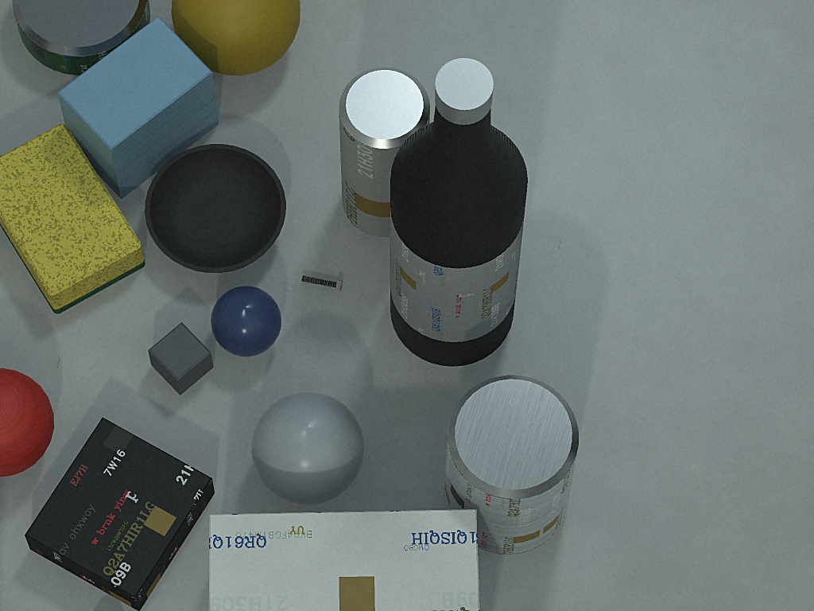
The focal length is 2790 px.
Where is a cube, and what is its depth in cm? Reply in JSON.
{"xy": [180, 358], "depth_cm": 166.9}
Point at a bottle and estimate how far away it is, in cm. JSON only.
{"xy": [456, 225], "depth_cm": 151.7}
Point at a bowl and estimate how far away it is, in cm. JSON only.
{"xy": [215, 208], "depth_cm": 173.3}
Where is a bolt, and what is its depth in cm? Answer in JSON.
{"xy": [323, 282], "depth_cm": 171.3}
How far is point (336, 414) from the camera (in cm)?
162.1
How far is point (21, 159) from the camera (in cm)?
171.4
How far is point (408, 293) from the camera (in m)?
1.622
